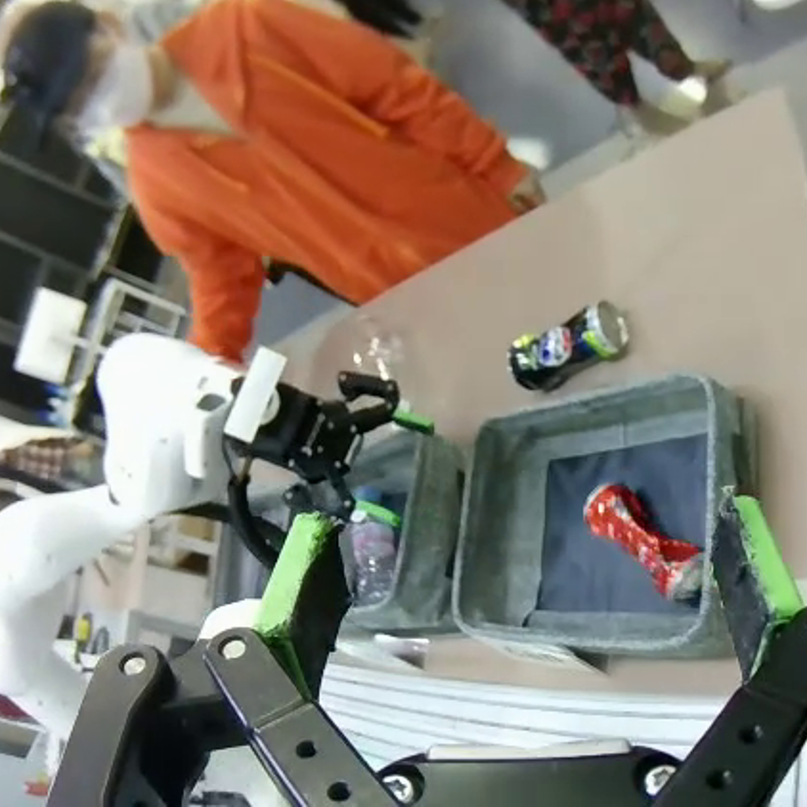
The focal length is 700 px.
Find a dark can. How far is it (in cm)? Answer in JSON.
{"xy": [568, 343], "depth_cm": 73.4}
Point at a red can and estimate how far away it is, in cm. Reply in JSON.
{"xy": [641, 538], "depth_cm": 58.5}
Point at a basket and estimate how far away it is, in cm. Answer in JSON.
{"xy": [498, 523], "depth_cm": 72.8}
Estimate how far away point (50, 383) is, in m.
4.738
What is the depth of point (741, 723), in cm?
8.7
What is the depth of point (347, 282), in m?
1.184
